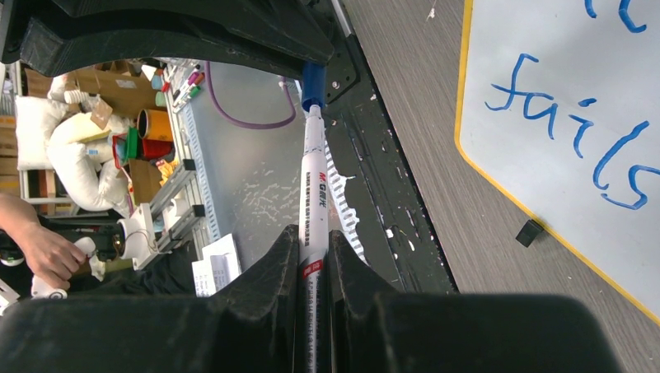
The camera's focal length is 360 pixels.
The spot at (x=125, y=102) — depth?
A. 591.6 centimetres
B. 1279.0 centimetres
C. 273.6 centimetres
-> C
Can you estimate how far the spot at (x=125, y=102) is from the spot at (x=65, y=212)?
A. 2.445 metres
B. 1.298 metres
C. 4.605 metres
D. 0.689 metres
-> B
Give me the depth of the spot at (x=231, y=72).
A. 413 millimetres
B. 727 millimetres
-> B
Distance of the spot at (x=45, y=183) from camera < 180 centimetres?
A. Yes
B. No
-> B
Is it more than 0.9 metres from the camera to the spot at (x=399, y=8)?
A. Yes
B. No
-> B
